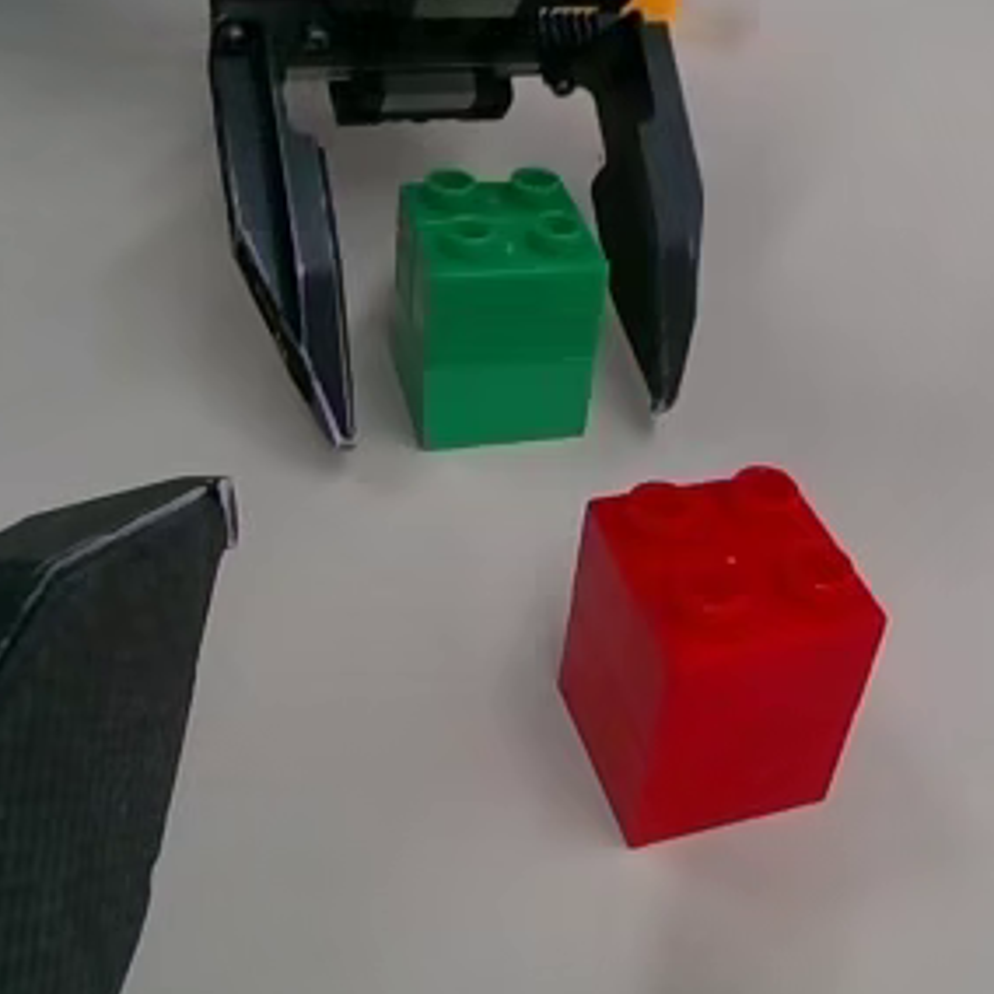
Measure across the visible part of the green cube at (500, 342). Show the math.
Actual size ~ 4.6 cm
Edges: (500, 183), (500, 442)
Size in pixels = 442 - 183 = 259 px
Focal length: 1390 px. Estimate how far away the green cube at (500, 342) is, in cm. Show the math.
Distance = focal length * actual size / size in pixels = 1390 * 4.6 / 259 = 24.7 cm
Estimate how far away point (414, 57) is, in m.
0.258
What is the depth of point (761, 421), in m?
0.270
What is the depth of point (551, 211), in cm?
23.7
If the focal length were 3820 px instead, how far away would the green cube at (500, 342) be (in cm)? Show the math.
Distance = focal length * actual size / size in pixels = 3820 * 4.6 / 259 = 67.8 cm
